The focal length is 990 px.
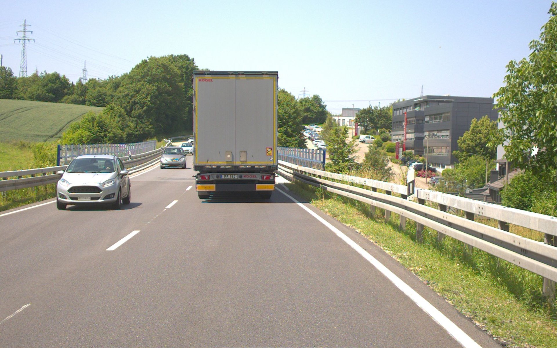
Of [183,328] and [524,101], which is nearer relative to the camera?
[183,328]

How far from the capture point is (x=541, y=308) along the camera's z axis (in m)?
10.0

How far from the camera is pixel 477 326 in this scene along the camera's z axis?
887 centimetres

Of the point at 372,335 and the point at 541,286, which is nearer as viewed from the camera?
the point at 372,335

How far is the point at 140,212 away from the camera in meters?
25.3

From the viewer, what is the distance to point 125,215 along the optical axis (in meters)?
24.0

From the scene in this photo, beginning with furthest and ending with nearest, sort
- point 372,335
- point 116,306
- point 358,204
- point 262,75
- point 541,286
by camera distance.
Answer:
point 262,75, point 358,204, point 541,286, point 116,306, point 372,335

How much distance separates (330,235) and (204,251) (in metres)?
3.83

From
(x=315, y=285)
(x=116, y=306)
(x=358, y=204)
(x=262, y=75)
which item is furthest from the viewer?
(x=262, y=75)

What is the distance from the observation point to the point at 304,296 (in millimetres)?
10641

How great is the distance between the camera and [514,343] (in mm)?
8330

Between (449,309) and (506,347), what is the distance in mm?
1809

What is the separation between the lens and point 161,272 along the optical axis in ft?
41.6

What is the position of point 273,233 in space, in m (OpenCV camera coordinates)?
(-0.06, 1.19, 18.98)

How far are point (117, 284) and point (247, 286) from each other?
1.53 m

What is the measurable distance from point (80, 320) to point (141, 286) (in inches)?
90.0

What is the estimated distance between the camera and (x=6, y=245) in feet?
53.8

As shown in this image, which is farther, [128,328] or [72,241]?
[72,241]

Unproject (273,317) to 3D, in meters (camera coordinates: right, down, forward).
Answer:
(-0.03, 1.36, 9.26)

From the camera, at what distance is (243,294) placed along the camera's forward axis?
10.8m

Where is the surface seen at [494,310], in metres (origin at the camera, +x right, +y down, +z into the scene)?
(2.20, 1.41, 10.04)

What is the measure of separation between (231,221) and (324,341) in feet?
46.5

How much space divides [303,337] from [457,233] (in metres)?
5.78
